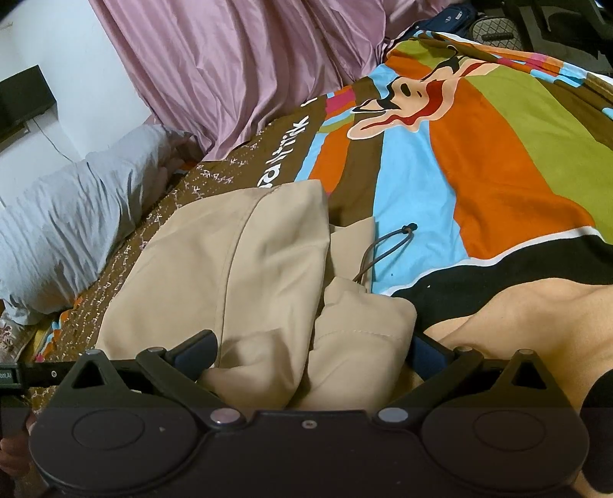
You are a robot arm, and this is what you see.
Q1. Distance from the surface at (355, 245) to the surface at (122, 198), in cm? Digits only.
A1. 95.8

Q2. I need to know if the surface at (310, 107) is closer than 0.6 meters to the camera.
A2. no

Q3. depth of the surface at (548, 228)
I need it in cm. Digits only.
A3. 11.6

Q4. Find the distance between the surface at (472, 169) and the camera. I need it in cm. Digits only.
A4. 19.0

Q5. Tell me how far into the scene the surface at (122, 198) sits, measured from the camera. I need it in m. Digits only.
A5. 0.829

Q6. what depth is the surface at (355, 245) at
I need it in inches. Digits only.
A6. 7.6

